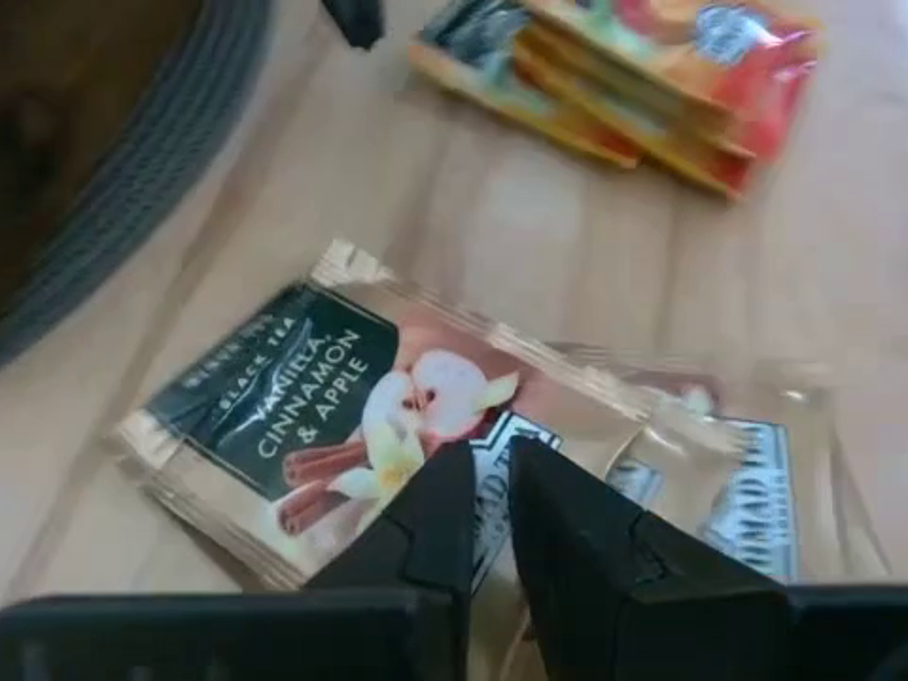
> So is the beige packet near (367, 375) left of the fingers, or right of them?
left
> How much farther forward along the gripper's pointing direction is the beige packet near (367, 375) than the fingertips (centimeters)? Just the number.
2.0
